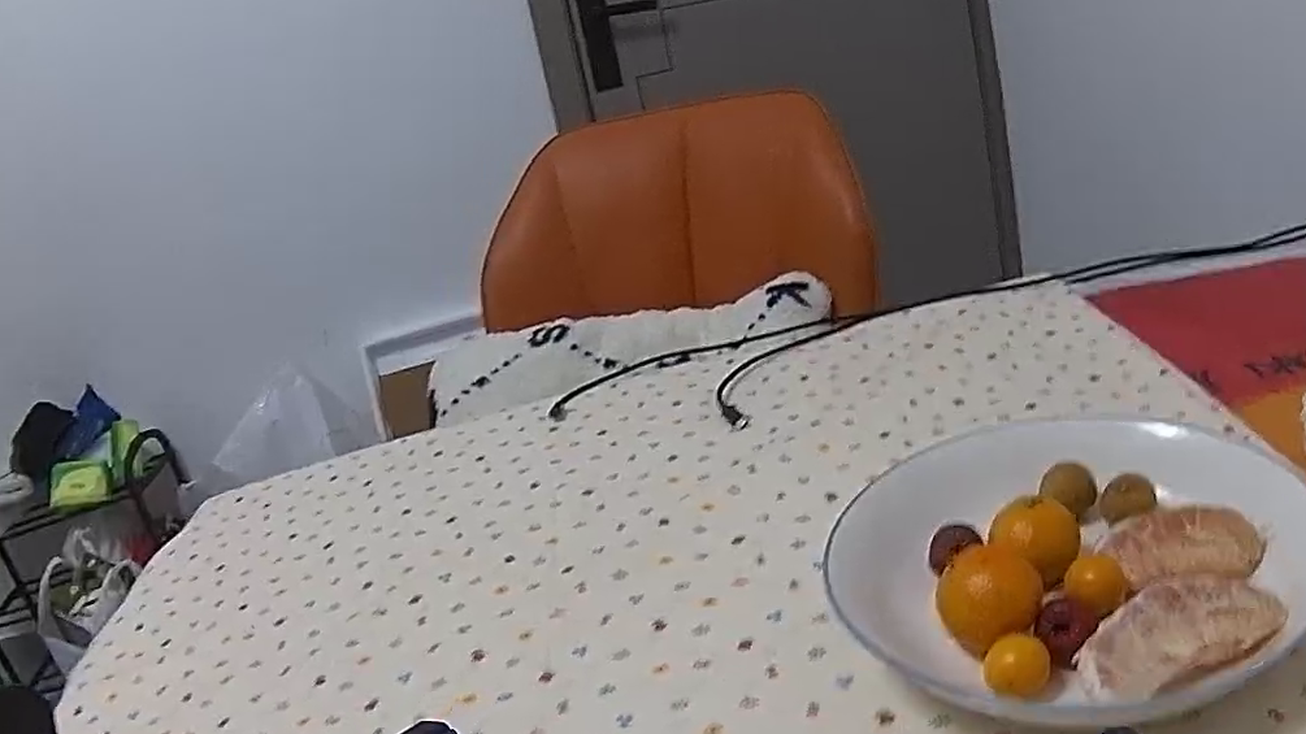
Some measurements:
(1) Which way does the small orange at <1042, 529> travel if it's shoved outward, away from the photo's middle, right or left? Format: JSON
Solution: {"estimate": "right"}
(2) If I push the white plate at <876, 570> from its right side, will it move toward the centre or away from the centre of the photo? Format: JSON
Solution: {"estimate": "toward the centre"}
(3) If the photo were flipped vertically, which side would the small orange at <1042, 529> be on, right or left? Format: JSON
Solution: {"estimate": "right"}
